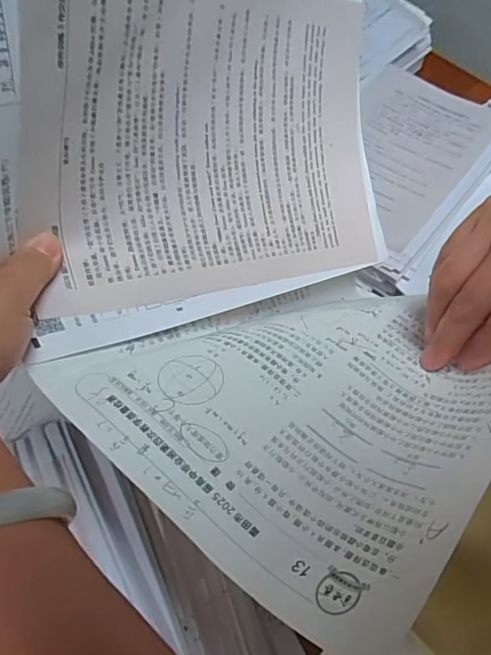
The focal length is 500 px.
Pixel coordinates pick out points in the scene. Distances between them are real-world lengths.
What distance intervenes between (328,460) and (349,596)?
72 millimetres

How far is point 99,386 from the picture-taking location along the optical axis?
10.69 inches

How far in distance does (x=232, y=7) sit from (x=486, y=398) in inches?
10.63

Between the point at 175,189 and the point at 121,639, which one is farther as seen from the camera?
the point at 175,189

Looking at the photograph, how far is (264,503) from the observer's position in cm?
23.7

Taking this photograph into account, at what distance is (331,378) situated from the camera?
28.7 centimetres

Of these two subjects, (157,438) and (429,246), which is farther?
(429,246)

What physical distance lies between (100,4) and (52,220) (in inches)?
4.25

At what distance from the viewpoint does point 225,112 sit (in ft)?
1.127

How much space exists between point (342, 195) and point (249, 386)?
0.668ft

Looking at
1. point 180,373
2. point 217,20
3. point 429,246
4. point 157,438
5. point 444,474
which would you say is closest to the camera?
point 444,474

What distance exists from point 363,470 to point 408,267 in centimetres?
38.3

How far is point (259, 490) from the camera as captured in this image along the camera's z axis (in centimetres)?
24.1

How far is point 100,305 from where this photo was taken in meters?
0.309

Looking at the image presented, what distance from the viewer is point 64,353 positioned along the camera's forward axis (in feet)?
0.932

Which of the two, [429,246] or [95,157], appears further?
[429,246]

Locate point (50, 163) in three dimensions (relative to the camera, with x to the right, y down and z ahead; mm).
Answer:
(-99, -83, 279)

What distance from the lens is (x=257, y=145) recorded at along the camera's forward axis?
366mm

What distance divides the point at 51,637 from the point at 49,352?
0.144 m

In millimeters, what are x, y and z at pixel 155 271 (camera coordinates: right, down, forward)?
(-55, -34, 329)

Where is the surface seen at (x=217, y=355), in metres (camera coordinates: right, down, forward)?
(-0.015, 0.017, 0.291)

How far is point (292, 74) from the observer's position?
0.368 meters

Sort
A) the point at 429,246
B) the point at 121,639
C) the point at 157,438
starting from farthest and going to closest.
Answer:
the point at 429,246 → the point at 157,438 → the point at 121,639
